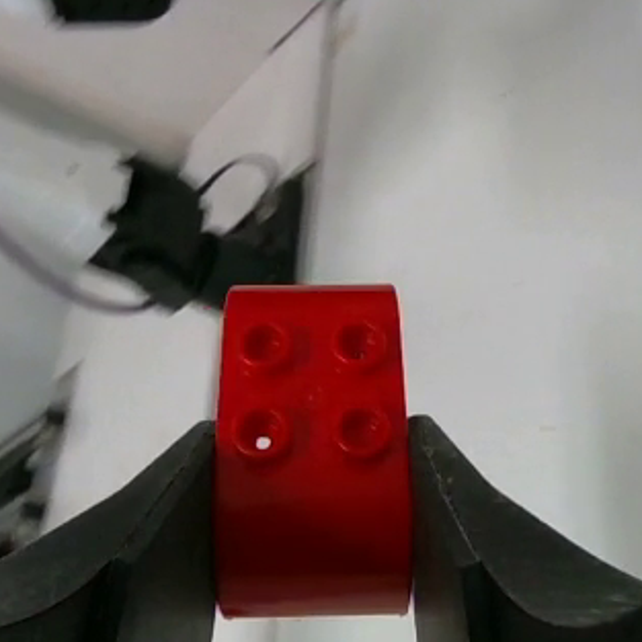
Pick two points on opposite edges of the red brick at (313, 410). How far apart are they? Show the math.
Actual size ≈ 5.6 cm
Endpoints: (313, 288), (313, 614)
Apparent size = 614 - 288 = 326 px
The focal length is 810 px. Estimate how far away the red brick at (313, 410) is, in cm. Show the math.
Distance from the camera = focal length * actual size / apparent size = 810 * 5.6 / 326 = 13.9 cm
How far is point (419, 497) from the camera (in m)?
0.116
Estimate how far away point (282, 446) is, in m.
0.129
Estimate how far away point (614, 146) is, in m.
0.397
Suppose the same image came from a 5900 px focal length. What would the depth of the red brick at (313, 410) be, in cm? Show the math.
Distance from the camera = focal length * actual size / apparent size = 5900 * 5.6 / 326 = 101.3 cm
